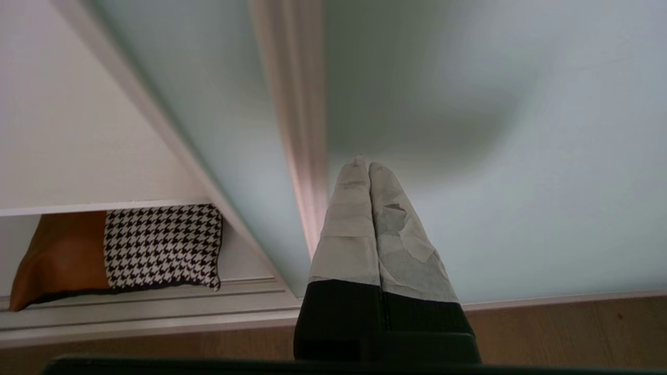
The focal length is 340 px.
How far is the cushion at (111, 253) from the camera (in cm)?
66.8
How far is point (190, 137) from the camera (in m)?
0.186
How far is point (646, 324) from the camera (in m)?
0.887
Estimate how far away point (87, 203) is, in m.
0.372
